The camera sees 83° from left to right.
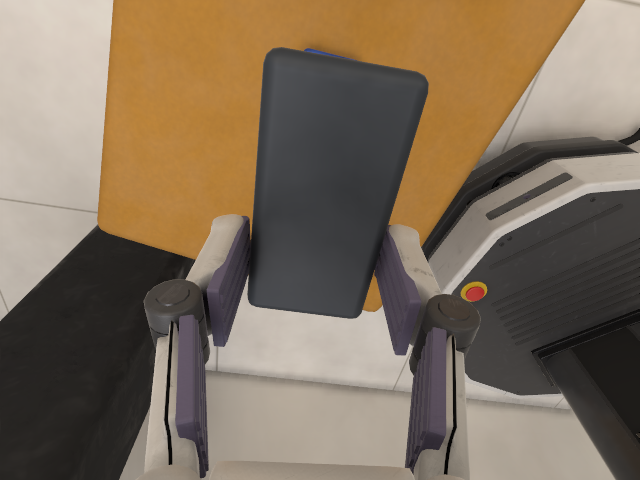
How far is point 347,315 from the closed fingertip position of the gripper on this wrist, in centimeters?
3.2

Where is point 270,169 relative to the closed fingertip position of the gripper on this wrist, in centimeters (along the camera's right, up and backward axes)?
(-1.4, 3.2, 1.7)

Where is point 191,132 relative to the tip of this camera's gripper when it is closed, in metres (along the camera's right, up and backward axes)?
(-0.120, 0.112, -0.210)

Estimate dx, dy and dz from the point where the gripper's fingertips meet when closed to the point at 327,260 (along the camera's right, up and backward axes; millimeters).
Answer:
(5, 1, -2)

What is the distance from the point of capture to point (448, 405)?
7.8cm

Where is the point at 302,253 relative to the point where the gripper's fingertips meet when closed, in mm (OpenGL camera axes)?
(-5, 4, -1)

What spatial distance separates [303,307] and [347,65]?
0.304ft

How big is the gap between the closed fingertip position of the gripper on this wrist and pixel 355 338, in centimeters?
102.2

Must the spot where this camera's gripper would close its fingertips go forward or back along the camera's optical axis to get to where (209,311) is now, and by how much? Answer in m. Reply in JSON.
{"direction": "back", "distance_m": 0.029}

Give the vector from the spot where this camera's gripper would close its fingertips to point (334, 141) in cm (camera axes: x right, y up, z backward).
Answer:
(0.7, 4.0, 2.2)

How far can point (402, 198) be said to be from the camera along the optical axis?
15.12 inches

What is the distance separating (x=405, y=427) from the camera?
3.752 ft

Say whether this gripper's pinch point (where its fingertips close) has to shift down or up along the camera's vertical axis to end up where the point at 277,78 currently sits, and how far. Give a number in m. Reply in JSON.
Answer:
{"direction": "up", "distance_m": 0.055}

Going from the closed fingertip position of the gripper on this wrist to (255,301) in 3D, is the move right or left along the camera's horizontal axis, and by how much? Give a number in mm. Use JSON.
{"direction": "left", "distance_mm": 25}

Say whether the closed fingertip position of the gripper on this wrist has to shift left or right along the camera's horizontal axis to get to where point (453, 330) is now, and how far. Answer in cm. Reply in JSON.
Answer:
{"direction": "right", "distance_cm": 3.7}

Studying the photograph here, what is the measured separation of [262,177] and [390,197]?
1.73 inches

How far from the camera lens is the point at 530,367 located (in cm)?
78.9

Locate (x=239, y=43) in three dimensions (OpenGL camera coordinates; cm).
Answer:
(-6.8, 16.5, -30.6)

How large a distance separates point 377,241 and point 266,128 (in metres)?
0.06

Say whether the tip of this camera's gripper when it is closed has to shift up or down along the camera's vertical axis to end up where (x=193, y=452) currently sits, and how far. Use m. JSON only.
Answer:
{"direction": "down", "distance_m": 0.033}
